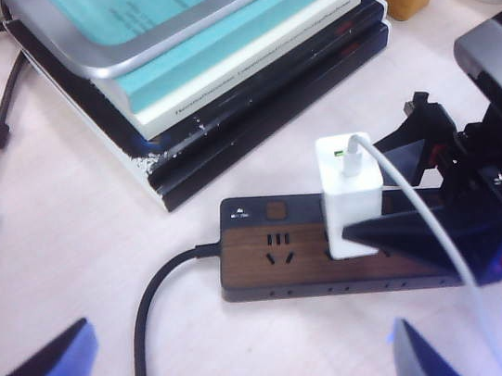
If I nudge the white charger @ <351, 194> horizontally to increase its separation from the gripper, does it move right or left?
right

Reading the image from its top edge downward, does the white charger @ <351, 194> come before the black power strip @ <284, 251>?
yes

